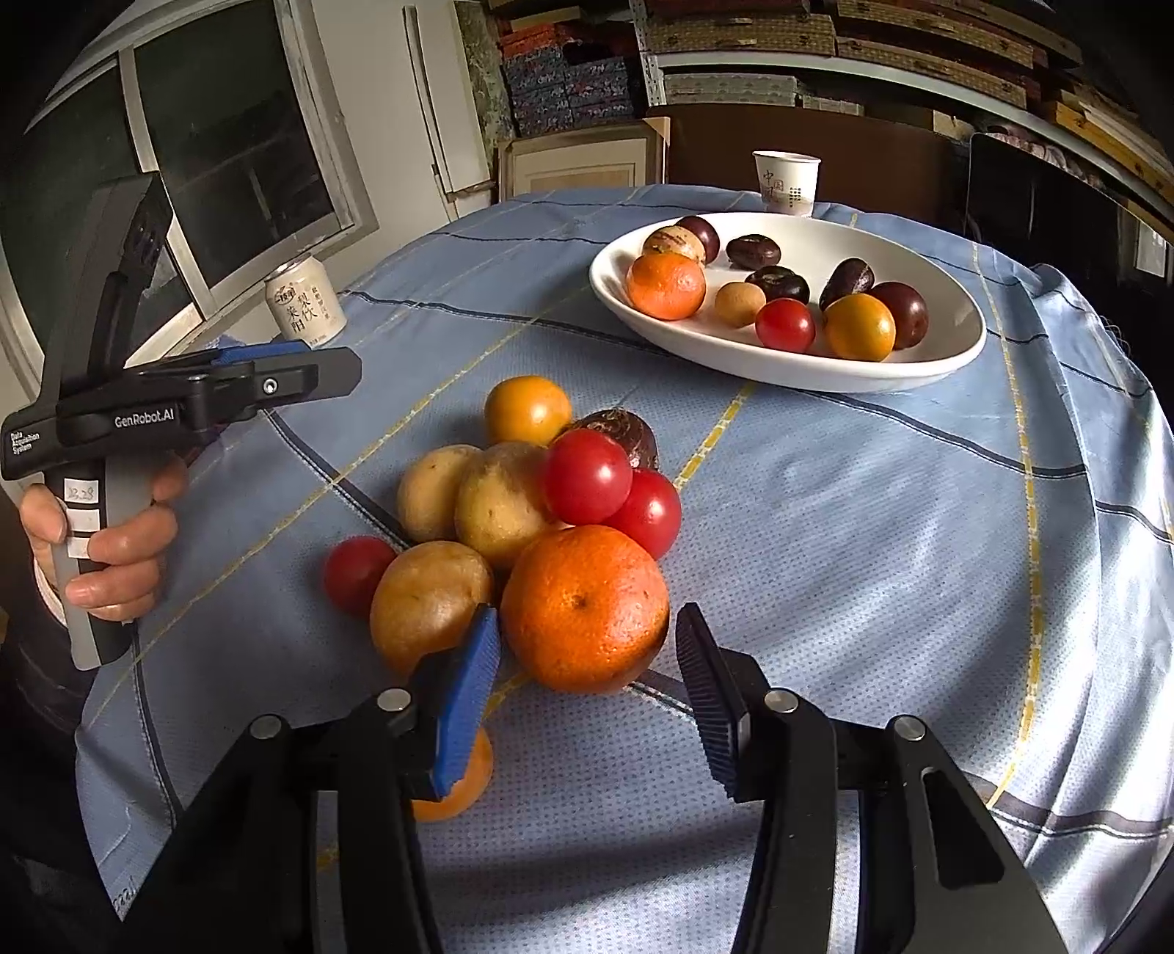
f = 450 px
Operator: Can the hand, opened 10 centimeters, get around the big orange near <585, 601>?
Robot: Yep.
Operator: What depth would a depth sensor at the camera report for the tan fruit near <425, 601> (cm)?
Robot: Roughly 11.4 centimeters.
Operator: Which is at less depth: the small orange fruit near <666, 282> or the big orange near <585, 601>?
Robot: The big orange.
